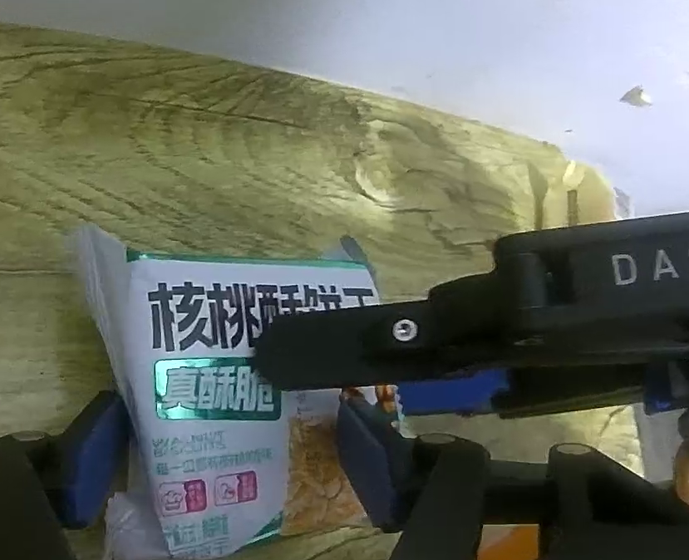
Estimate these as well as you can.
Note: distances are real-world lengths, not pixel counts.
### Between the spot at (92, 195) and the spot at (462, 401), what's the distance? No need to be exact. Tell me briefly.
Around 129 millimetres.

### Quick one: depth of the spot at (205, 292)? No need to be exact. Tell me briefly.
Estimated at 141 millimetres.

### camera to the spot at (211, 92) longer than camera to the spot at (462, 401)? (yes/no)
Yes

### Which is closer to the camera if you compare the spot at (317, 127) and the spot at (543, 157)? Tell me briefly.
The spot at (317, 127) is closest.

### Tell me the distance between the camera and the spot at (92, 195). No need to be exact. Tell me briefly.
Looks like 179 millimetres.

### Can you tell how far the spot at (624, 410) is from the camera? No need to be exact. Tell me briefly.
Somewhere near 337 millimetres.

